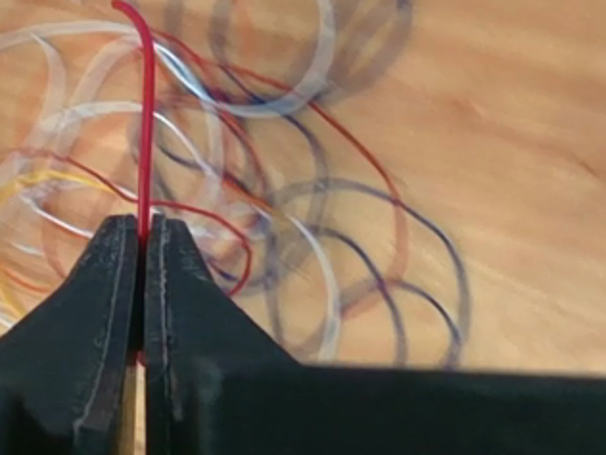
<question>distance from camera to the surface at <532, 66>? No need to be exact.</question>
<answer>~382 millimetres</answer>
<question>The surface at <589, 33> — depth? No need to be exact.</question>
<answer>~379 millimetres</answer>
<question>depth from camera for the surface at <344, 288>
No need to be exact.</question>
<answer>~392 millimetres</answer>
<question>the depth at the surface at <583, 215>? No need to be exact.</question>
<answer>~378 millimetres</answer>
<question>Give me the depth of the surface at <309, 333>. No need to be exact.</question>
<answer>~394 millimetres</answer>
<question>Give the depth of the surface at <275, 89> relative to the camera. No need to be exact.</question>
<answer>~399 millimetres</answer>
